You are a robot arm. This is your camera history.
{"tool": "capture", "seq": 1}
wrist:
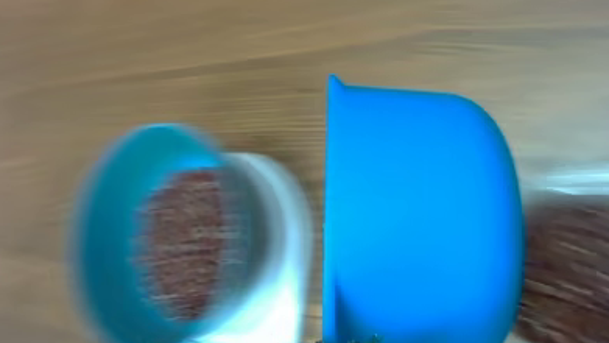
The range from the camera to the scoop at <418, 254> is 4.0 inches.
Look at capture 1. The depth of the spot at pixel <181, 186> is 16.9 inches.
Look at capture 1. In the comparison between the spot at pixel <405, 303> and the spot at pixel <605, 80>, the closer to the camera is the spot at pixel <405, 303>.
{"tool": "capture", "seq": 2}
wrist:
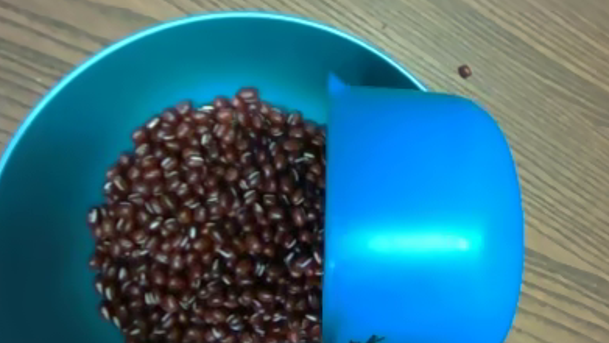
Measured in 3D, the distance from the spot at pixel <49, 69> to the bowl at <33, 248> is 4.6 inches.
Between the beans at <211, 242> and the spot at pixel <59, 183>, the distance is 2.3 inches.
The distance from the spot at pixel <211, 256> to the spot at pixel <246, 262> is 0.6 inches.
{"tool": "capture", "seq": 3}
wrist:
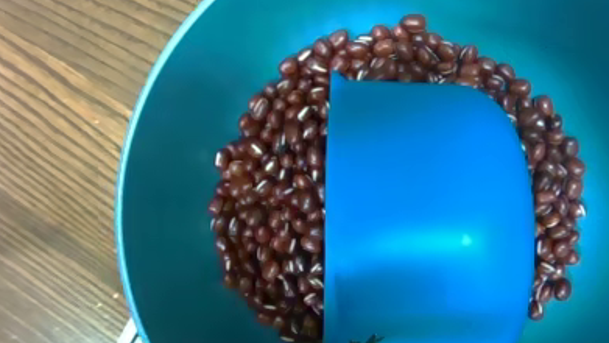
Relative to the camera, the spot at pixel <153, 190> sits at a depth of 6.0 inches.
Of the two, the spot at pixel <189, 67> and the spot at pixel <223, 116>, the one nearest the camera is the spot at pixel <189, 67>.
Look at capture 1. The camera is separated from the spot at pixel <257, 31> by 19.2 inches.
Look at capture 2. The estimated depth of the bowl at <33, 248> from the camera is 6.9 inches.
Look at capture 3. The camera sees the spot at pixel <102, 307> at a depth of 10.3 inches.
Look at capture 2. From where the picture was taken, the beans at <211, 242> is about 8.1 inches away.
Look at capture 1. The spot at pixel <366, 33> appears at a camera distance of 16.7 inches.
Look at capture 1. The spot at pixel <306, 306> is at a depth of 15.9 inches.
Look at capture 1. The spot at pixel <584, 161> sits 12.6 inches from the camera.
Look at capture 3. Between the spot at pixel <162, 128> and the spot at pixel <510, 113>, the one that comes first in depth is the spot at pixel <162, 128>.
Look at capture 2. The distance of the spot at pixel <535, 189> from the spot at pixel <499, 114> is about 1.9 inches.
